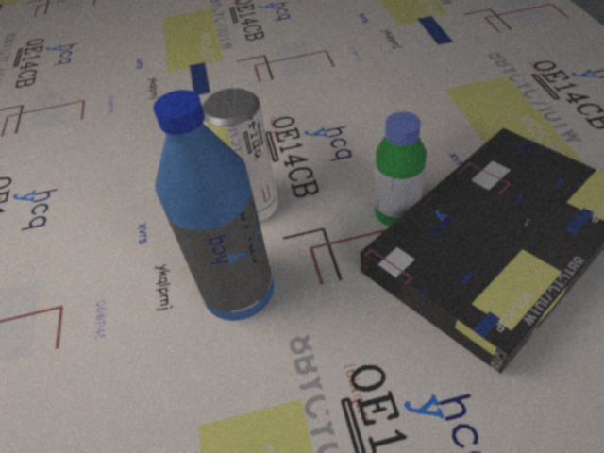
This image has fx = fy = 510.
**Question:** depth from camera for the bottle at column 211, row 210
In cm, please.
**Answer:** 35.3 cm.

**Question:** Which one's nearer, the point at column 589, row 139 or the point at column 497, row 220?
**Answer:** The point at column 497, row 220.

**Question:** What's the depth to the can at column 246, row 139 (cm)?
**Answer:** 45.0 cm.

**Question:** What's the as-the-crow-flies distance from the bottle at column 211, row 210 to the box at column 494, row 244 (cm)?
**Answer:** 24.9 cm.

